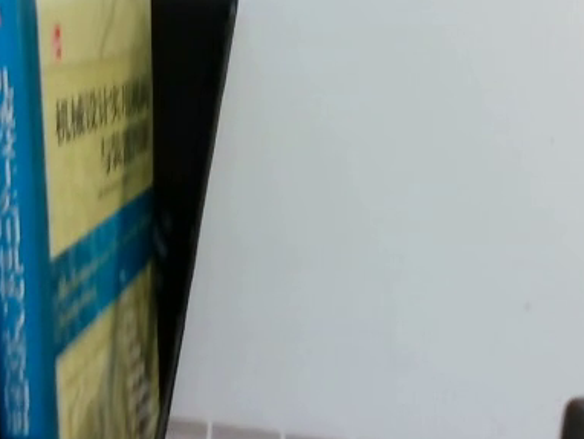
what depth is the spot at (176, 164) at The spot at (176, 164) sits about 0.539 meters away.
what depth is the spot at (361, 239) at The spot at (361, 239) sits about 0.594 meters away.
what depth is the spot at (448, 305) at The spot at (448, 305) sits about 0.612 meters away.
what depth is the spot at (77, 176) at The spot at (77, 176) sits about 0.412 meters away.
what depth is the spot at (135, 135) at The spot at (135, 135) sits about 0.497 meters away.
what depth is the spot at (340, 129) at The spot at (340, 129) sits about 0.571 meters away.
